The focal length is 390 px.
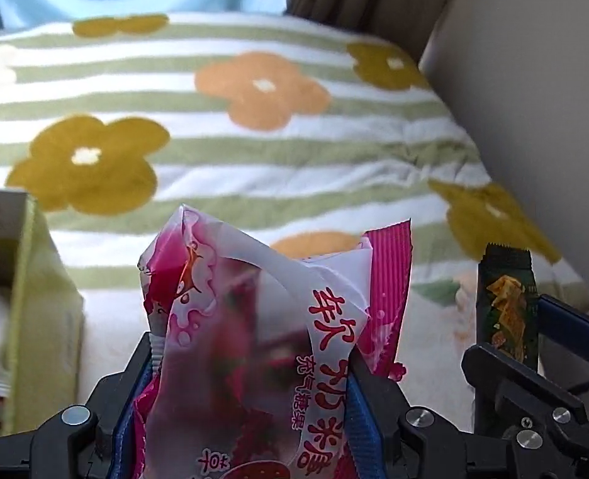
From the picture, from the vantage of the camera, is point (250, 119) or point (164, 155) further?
point (250, 119)

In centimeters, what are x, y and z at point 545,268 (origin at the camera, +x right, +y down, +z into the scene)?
(42.6, 4.5, 55.3)

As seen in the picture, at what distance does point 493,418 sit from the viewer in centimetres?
14.8

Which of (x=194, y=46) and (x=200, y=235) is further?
(x=194, y=46)

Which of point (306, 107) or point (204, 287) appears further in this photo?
point (306, 107)

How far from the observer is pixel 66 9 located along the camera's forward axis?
990 mm

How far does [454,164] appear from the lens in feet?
2.539

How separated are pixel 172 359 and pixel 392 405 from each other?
5.4 cm

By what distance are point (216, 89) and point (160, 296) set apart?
2.499 feet

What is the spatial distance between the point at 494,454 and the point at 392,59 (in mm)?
1124

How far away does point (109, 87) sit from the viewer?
69.9 cm

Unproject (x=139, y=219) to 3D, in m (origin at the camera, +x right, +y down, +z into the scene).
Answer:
(-0.233, -0.032, 0.551)

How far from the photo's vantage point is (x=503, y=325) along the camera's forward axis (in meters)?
0.168

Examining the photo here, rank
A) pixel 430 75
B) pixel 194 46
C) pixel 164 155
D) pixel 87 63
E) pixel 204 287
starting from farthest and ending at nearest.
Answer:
pixel 430 75
pixel 194 46
pixel 87 63
pixel 164 155
pixel 204 287

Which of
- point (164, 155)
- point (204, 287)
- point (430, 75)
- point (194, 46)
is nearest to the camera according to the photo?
point (204, 287)

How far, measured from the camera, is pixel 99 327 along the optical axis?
10.56 inches

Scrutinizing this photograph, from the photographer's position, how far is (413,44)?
3.823ft

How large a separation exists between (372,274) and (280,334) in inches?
1.62

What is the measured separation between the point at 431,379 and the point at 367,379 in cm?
25.8

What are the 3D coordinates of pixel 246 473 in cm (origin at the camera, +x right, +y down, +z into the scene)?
(-1.1, 6.2, 8.9)

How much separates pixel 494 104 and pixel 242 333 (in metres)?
1.076

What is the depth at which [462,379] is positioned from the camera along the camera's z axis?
321 mm

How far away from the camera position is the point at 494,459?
0.226ft
